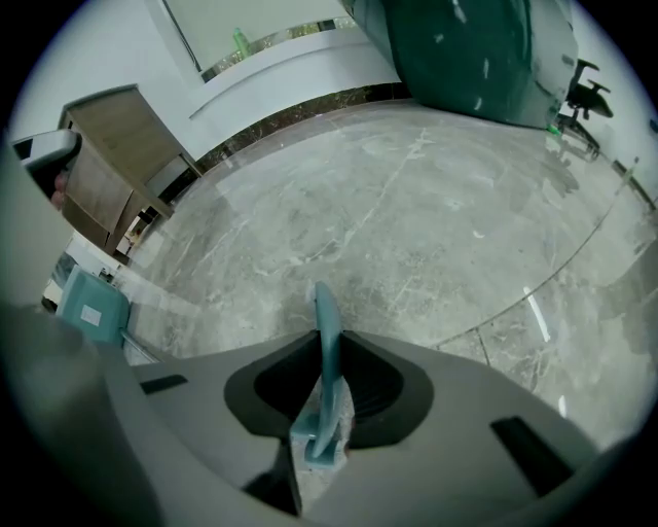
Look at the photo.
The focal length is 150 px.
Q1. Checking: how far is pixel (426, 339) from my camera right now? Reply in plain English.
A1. From where the picture was taken, pixel (426, 339) is about 99 millimeters away.

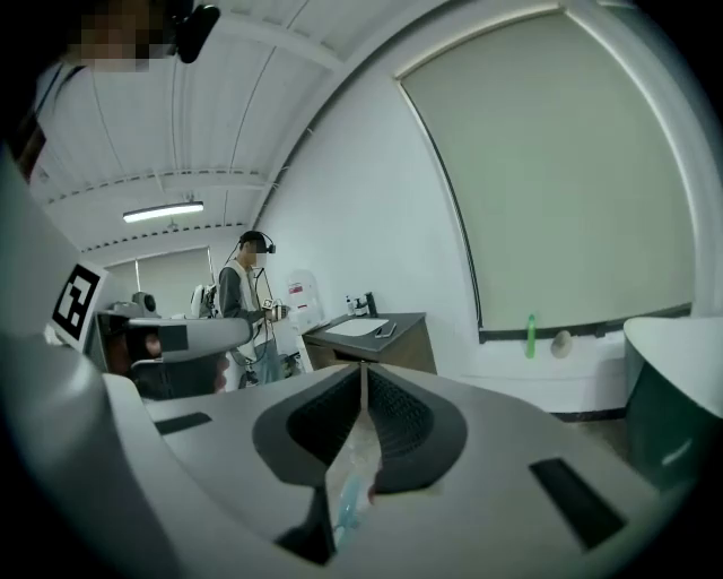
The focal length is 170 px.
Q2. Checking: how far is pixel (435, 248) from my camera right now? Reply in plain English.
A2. From where the picture was taken, pixel (435, 248) is about 914 millimeters away.

